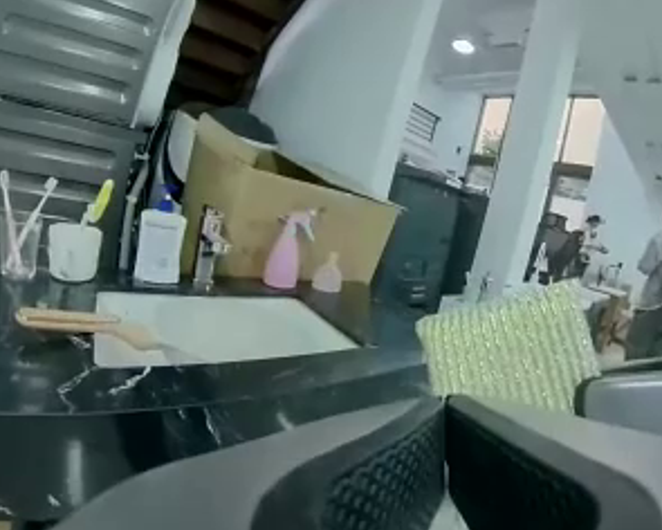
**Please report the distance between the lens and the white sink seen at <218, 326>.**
65 cm

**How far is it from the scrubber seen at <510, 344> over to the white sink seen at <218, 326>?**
58 cm

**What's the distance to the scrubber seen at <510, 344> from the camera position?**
15 cm

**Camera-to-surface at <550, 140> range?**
152 cm

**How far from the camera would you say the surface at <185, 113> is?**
164 cm

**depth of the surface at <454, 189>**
165 cm

